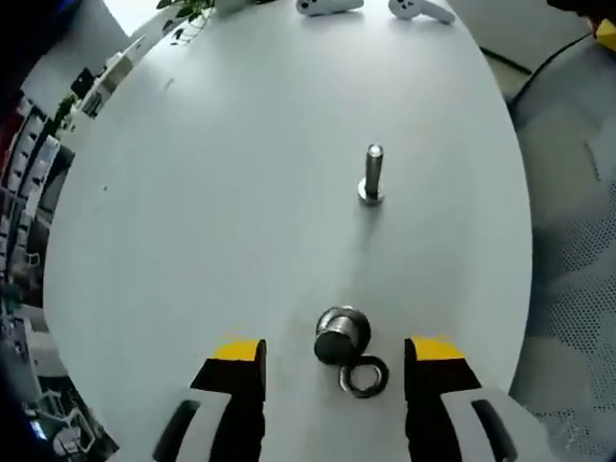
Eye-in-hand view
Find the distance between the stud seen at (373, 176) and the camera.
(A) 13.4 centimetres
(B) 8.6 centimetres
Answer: (A) 13.4 centimetres
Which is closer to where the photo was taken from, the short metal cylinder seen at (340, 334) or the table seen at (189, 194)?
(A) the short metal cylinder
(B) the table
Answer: (A) the short metal cylinder
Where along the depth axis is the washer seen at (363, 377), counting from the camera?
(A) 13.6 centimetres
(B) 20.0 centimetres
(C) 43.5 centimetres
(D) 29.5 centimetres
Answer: (A) 13.6 centimetres
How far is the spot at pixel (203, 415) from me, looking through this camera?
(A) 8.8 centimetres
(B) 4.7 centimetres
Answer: (B) 4.7 centimetres
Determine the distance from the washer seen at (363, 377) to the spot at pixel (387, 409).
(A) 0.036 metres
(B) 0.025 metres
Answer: (A) 0.036 metres
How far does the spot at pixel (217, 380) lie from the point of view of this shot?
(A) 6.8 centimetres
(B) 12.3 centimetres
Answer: (A) 6.8 centimetres
